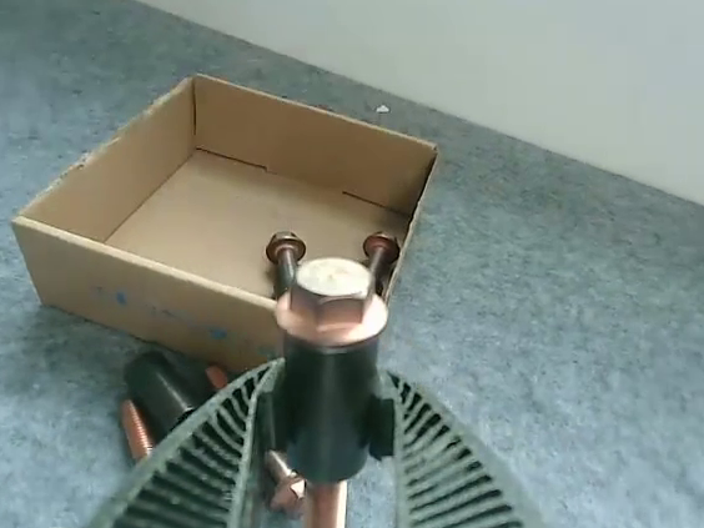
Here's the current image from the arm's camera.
distance the surface at x=677, y=78 and the surface at x=97, y=407
Give it in cm. Format: JSON
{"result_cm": 39.9}

How far off is the surface at x=512, y=40 from whoever took this picture in cm? Format: JSON
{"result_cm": 40.9}

The surface at x=231, y=340 or the surface at x=677, y=78: which one is farther away from the camera? Format: JSON
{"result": "surface at x=677, y=78"}

Please tell me whether the surface at x=97, y=407 or the surface at x=316, y=44 is farther from the camera. Format: JSON
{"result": "surface at x=316, y=44"}

What's the distance from my viewpoint to the surface at x=260, y=301 in cm? Format: JSON
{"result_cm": 21.8}

Straight-line distance, the surface at x=512, y=40 to the surface at x=231, y=340 in cm? Format: JSON
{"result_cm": 30.9}

Give the depth of the surface at x=54, y=46 relative to the camera. Give it in cm. Format: JSON
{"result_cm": 44.7}

Say how far the surface at x=316, y=44 is from the surface at x=260, y=301. Give it in cm. Format: JSON
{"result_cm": 32.7}

